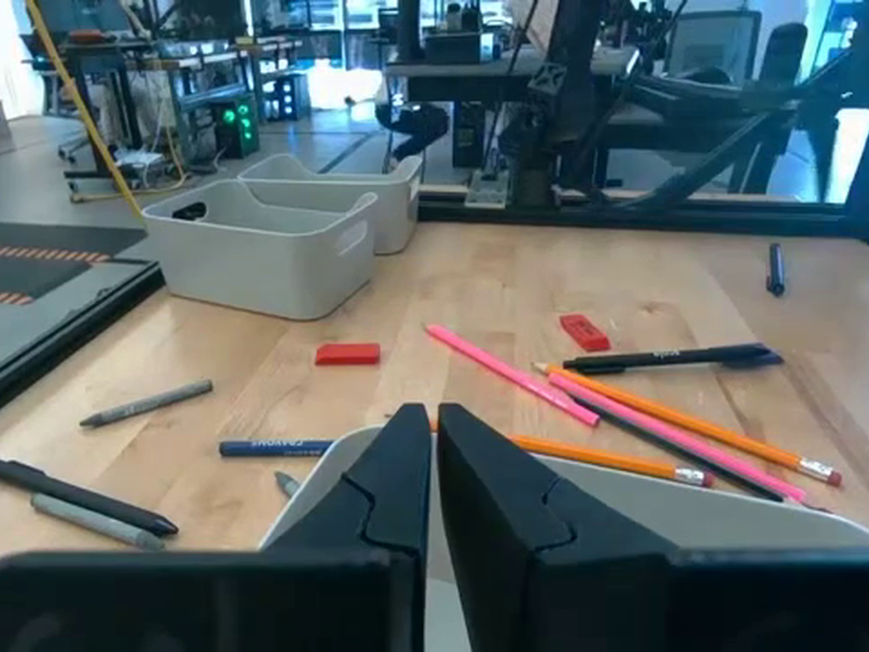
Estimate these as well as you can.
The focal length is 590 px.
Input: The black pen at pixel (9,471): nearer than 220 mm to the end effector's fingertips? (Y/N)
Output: N
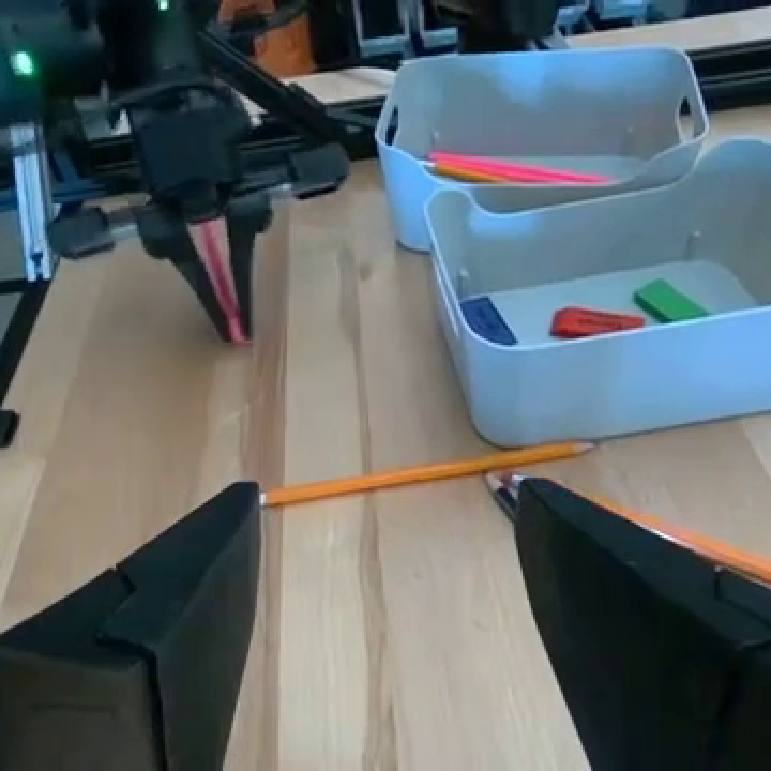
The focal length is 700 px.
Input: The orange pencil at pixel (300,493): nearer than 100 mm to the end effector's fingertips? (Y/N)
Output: N
